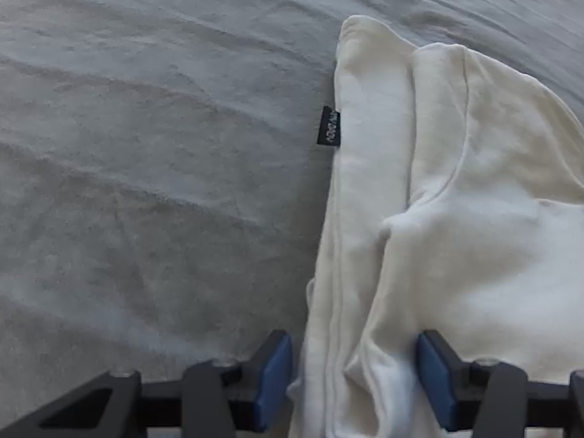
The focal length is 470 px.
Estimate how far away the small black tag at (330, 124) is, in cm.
22.3
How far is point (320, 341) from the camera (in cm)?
14.0
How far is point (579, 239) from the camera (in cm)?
19.8
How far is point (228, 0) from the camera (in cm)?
25.6
